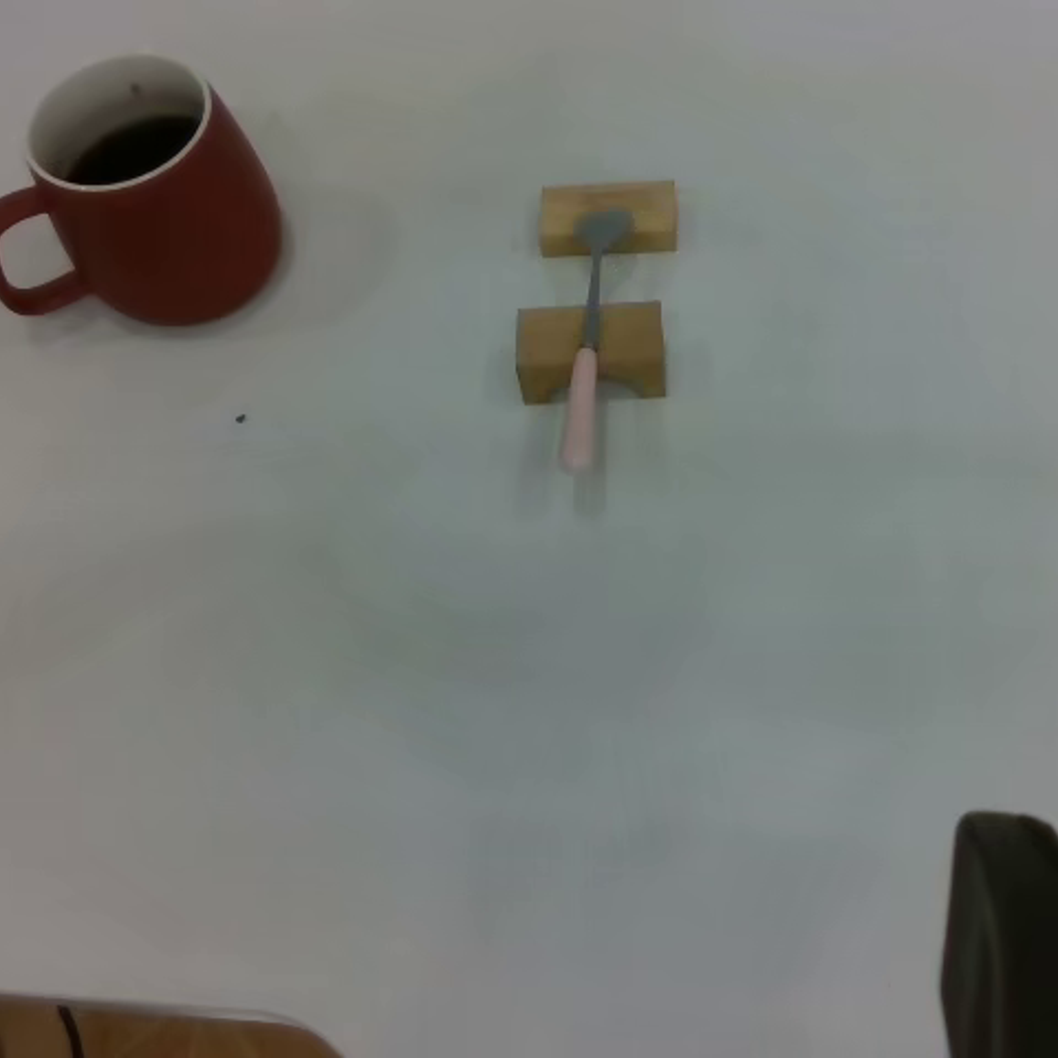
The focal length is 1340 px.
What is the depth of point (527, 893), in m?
0.469
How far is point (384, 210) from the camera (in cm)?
63.1
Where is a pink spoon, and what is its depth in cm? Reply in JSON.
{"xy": [585, 375], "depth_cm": 54.8}
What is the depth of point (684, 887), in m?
0.467
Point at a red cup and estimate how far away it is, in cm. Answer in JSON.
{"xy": [146, 197], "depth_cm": 54.0}
